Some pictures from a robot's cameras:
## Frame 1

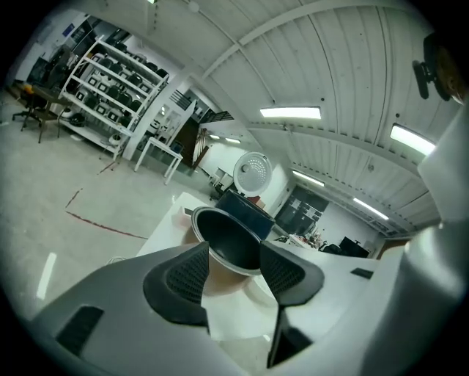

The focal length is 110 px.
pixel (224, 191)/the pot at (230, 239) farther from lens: pixel (224, 191)
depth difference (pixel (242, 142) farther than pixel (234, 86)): 2.71 meters
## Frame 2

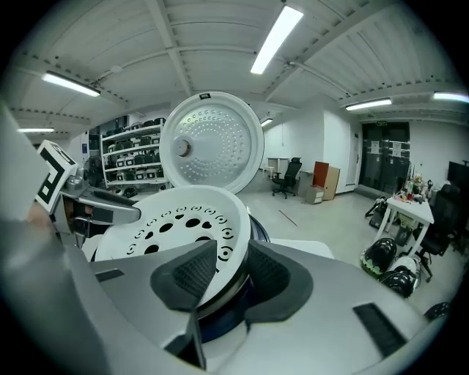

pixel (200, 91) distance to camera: 2.29 meters
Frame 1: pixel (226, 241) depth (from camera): 0.34 meters
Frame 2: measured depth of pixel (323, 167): 2.26 meters
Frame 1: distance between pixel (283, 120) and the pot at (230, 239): 2.92 meters
